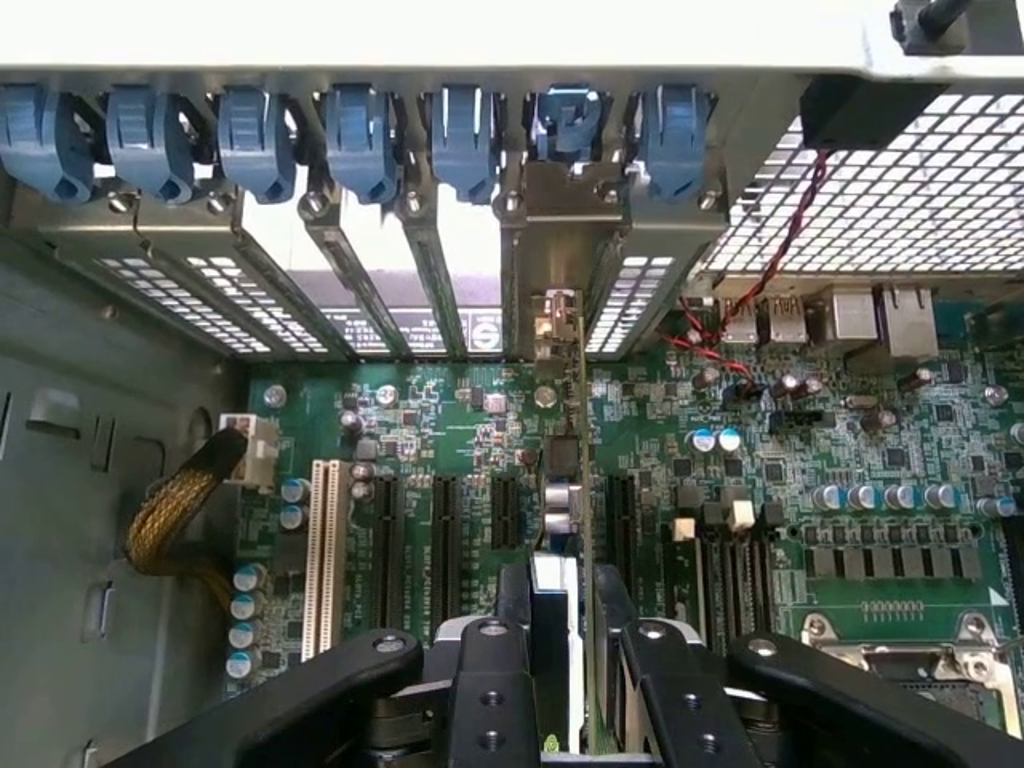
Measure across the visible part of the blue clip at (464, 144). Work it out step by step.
Real span ≈ 1.3 cm
Opposite edges: (431, 144), (496, 144)
Span in the image = 496 - 431 = 65 px
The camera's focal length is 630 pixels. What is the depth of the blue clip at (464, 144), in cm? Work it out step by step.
Depth = focal length · real span / span in the image = 630 · 1.3 / 65 = 12.6 cm
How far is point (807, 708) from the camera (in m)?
0.092
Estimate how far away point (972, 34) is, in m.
0.094
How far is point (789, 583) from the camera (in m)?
0.220
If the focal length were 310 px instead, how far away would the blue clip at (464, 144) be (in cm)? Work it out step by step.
Depth = focal length · real span / span in the image = 310 · 1.3 / 65 = 6.2 cm
